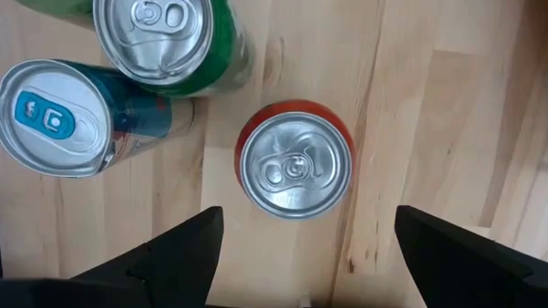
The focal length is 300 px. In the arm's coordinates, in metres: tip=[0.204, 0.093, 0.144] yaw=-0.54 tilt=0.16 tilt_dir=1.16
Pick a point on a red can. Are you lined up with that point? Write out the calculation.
Red can: pixel (295, 169)
Where the gripper would land: (310, 189)
Gap right in the image ≈ -0.006 m
Gap up in the image ≈ 0.010 m
Image right, in the arm's axes = (cos(yaw), sin(yaw)) = (cos(-0.54), sin(-0.54)) = (0.858, -0.514)
Image up, in the arm's axes = (-sin(yaw), cos(yaw)) = (0.514, 0.858)
Move = gap right × image right + gap up × image up = -0.006 × (0.858, -0.514) + 0.010 × (0.514, 0.858) = (0.000, 0.012) m
New position = tip + move = (0.204, 0.093) + (0.000, 0.012) = (0.204, 0.105) m
Length of the move = √(0.000² + 0.012²) = 0.012 m
Lined up (within 0.02 m)? 0.012 < 0.02, so yes
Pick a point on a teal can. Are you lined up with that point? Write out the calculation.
Teal can: pixel (59, 113)
Where the gripper would land: (310, 189)
Gap right in the image ≈ -0.108 m
Gap up in the image ≈ 0.037 m
Image right, in the arm's axes = (cos(yaw), sin(yaw)) = (cos(-0.54), sin(-0.54)) = (0.858, -0.514)
Image up, in the arm's axes = (-sin(yaw), cos(yaw)) = (0.514, 0.858)
Move = gap right × image right + gap up × image up = -0.108 × (0.858, -0.514) + 0.037 × (0.514, 0.858) = (-0.074, 0.087) m
New position = tip + move = (0.204, 0.093) + (-0.074, 0.087) = (0.130, 0.180) m
Length of the move = √((-0.074)² + 0.087²) = 0.114 m
Lined up (within 0.02 m)? 0.114 ≥ 0.02, so no
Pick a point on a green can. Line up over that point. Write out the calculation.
Green can: pixel (170, 37)
Where the gripper would land: (310, 189)
Gap right in the image ≈ -0.060 m
Gap up in the image ≈ 0.068 m
Image right, in the arm's axes = (cos(yaw), sin(yaw)) = (cos(-0.54), sin(-0.54)) = (0.858, -0.514)
Image up, in the arm's axes = (-sin(yaw), cos(yaw)) = (0.514, 0.858)
Move = gap right × image right + gap up × image up = -0.060 × (0.858, -0.514) + 0.068 × (0.514, 0.858) = (-0.017, 0.089) m
New position = tip + move = (0.204, 0.093) + (-0.017, 0.089) = (0.187, 0.182) m
Length of the move = √((-0.017)² + 0.089²) = 0.091 m
Lined up to begin with (within 0.02 m)? 0.091 ≥ 0.02, so no
